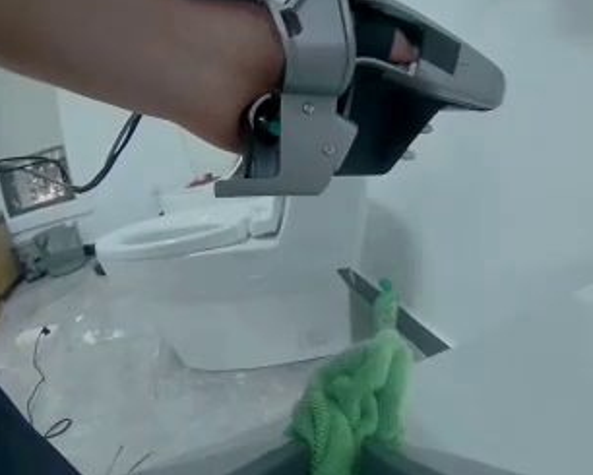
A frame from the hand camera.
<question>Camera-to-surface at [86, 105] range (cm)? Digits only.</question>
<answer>214.4</answer>
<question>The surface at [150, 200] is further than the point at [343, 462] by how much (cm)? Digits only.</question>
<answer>230.3</answer>
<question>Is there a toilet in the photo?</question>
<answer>Yes, there is.</answer>
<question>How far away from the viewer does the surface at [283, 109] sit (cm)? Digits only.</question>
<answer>14.0</answer>
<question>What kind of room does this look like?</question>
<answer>It looks like a bathroom with white walls and a pale floor.</answer>
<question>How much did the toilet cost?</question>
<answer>The photo can't tell that.</answer>
